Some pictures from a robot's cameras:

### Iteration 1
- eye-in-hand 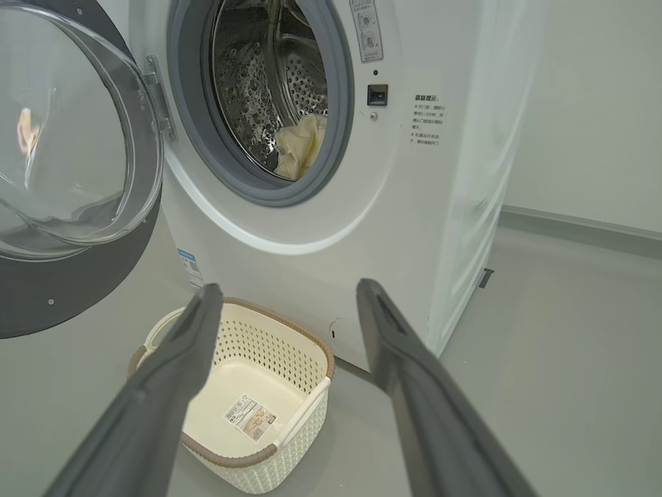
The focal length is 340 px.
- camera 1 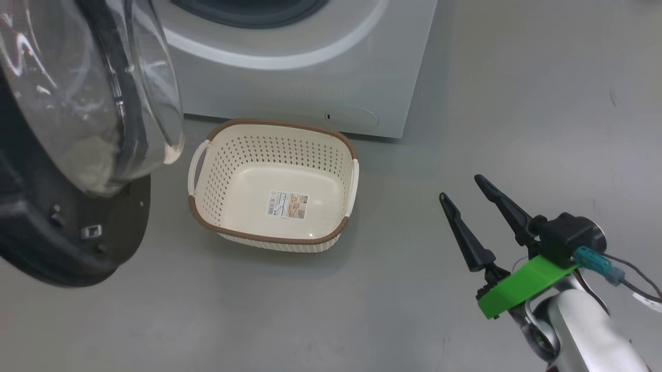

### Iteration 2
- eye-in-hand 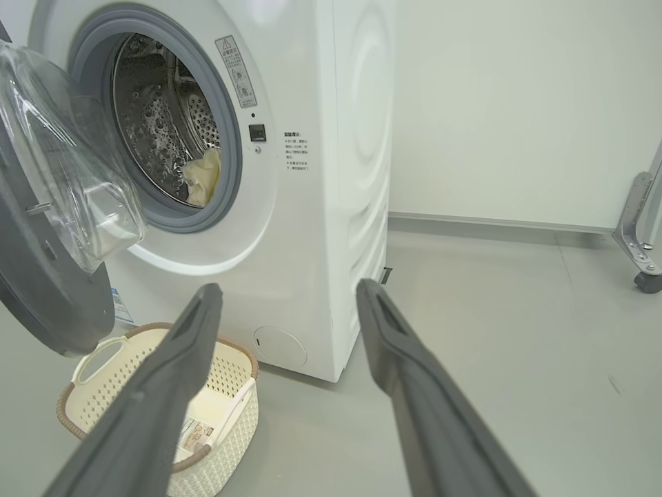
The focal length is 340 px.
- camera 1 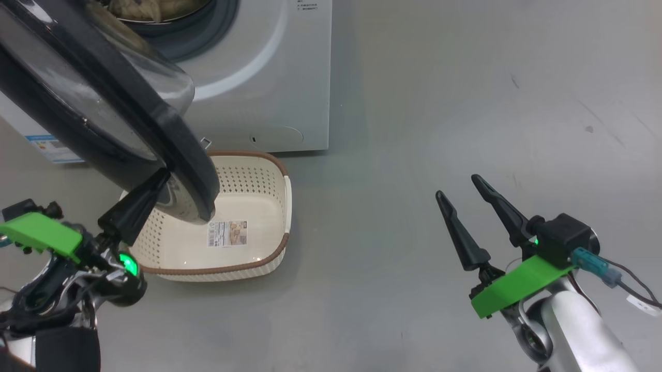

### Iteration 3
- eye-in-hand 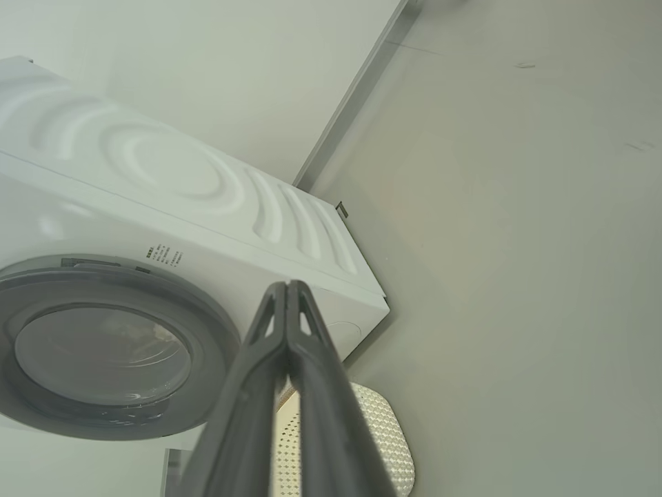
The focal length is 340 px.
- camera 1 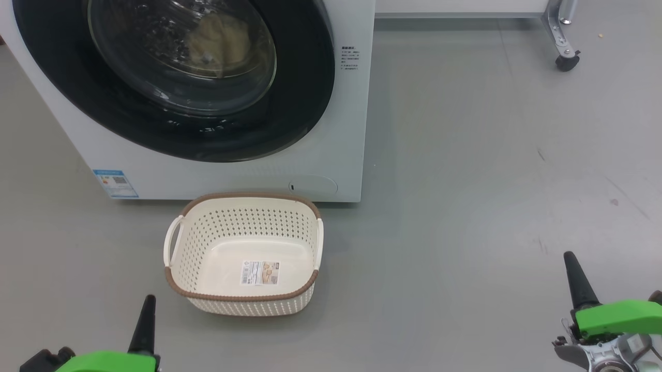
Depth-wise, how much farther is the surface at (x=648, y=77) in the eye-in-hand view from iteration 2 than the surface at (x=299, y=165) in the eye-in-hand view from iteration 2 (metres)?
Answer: 0.384 m
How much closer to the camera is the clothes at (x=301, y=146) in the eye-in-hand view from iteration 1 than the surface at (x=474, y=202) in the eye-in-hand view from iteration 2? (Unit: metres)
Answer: 0.471 m
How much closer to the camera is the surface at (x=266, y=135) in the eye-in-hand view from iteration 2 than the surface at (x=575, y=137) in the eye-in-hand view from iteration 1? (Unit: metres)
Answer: 0.409 m
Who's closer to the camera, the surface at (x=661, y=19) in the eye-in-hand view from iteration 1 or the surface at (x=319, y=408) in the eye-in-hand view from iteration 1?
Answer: the surface at (x=319, y=408) in the eye-in-hand view from iteration 1
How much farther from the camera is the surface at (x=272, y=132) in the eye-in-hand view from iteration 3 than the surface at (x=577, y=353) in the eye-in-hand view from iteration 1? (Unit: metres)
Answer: 0.262 m
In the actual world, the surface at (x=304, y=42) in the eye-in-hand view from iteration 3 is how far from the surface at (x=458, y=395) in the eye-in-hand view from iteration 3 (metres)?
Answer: 0.803 m
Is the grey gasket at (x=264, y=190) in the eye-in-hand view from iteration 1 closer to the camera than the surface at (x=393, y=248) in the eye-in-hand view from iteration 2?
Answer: yes
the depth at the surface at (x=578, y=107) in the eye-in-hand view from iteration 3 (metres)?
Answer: 0.426 m
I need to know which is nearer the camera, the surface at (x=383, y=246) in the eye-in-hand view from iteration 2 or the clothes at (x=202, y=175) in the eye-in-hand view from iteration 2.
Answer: the clothes at (x=202, y=175) in the eye-in-hand view from iteration 2
